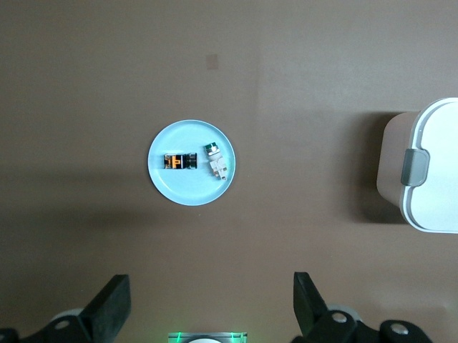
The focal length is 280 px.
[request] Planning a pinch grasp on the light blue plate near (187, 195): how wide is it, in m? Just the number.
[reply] 0.187
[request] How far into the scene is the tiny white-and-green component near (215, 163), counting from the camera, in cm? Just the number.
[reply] 57.4
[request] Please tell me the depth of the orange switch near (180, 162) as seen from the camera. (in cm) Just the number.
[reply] 58.7
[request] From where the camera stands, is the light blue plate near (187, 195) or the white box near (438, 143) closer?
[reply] white box
